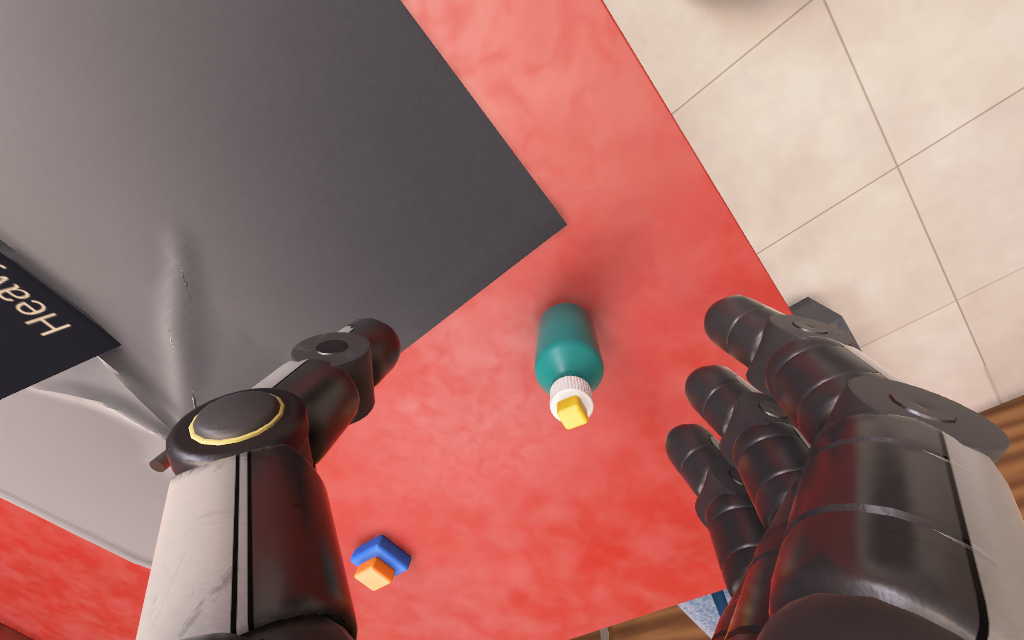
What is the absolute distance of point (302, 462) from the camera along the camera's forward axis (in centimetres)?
8.7

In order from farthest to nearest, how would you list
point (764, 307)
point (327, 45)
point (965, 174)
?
point (965, 174) > point (327, 45) > point (764, 307)

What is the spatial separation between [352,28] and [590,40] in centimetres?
16.9

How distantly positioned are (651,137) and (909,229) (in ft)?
3.839

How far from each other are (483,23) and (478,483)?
1.454 ft

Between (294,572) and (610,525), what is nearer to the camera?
(294,572)

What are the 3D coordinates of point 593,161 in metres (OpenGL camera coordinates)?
(0.063, 0.123, -0.286)

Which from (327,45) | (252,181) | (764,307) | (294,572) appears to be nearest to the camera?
(294,572)

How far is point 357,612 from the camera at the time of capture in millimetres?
588

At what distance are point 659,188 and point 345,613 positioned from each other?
308 mm

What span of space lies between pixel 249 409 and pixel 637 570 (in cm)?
54.3

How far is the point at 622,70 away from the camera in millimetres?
260

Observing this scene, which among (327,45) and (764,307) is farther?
(327,45)

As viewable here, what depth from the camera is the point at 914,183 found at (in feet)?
3.030

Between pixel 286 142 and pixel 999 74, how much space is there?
142.9cm

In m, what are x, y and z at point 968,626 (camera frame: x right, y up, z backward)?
(0.045, -0.030, -0.036)

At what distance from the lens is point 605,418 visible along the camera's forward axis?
0.385 m

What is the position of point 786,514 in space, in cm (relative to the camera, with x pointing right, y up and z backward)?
(6.7, -4.8, -9.0)

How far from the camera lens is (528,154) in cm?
28.8

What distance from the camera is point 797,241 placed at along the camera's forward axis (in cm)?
100.7

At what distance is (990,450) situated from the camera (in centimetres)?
6.3

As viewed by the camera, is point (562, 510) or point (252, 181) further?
point (562, 510)

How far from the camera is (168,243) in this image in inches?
13.69
